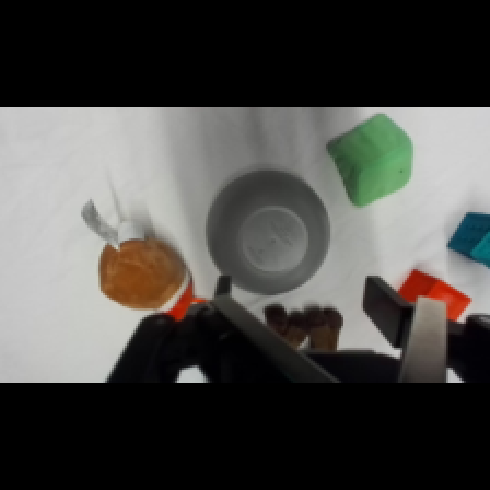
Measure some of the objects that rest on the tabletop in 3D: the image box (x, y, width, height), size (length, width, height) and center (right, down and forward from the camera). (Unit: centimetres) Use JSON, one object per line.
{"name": "gray bowl", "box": [208, 171, 122, 124], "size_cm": [15.6, 15.3, 7.0], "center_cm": [3.0, -1.7, 34.9]}
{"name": "green block", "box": [328, 114, 85, 92], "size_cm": [9.8, 8.4, 4.3], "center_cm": [16.7, -11.0, 35.1]}

